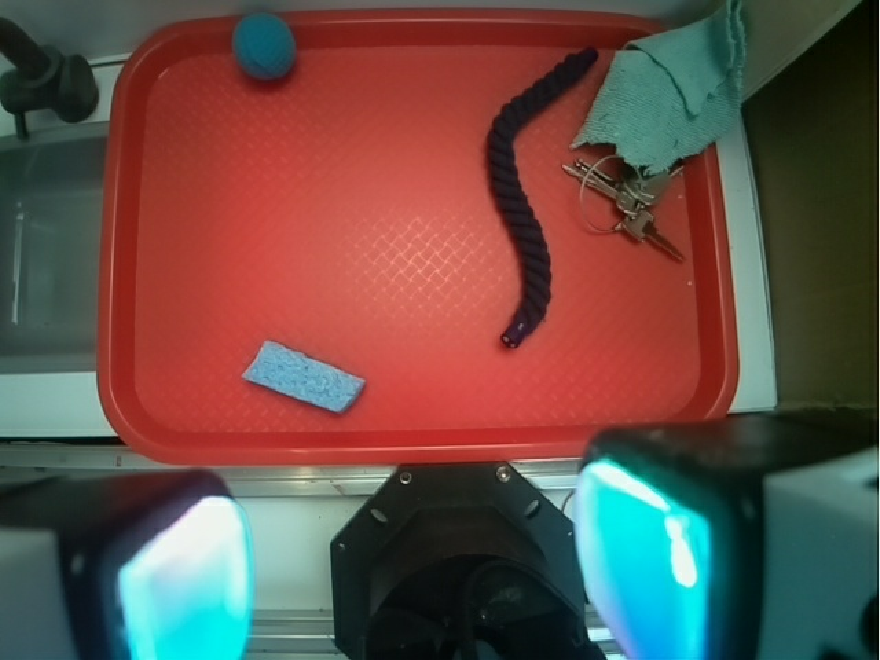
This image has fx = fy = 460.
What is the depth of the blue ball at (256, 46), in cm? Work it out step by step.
Actual size: about 4.1 cm
Edge pixels: (233, 46), (296, 46)
Size in the image = 296 - 233 = 63 px
Distance from the camera = focal length * actual size / size in the image = 460 * 4.1 / 63 = 29.9 cm
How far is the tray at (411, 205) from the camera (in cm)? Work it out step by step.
Actual size: about 42.0 cm
Edge pixels: (102, 244), (725, 229)
Size in the image = sqrt((725 - 102)^2 + (244 - 229)^2) = 623 px
Distance from the camera = focal length * actual size / size in the image = 460 * 42.0 / 623 = 31.0 cm
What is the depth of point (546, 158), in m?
0.312
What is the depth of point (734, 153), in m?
0.317
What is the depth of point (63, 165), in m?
0.308
